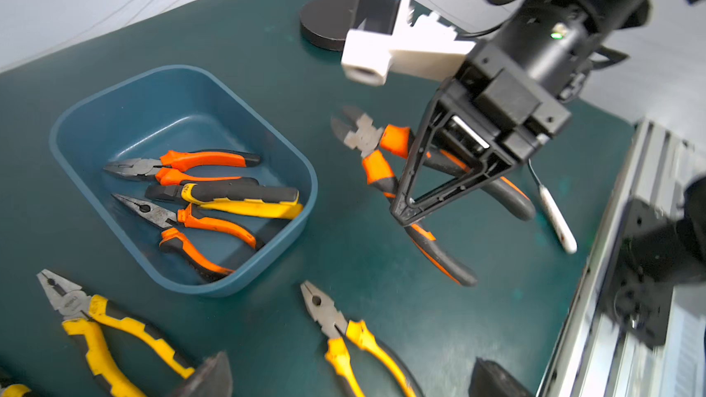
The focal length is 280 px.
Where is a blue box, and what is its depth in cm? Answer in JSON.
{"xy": [171, 109], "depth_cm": 34.1}
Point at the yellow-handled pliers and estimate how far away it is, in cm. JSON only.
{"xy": [85, 310], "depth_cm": 23.9}
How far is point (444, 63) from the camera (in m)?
0.180
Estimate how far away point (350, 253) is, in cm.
31.5
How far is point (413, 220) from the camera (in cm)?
19.3
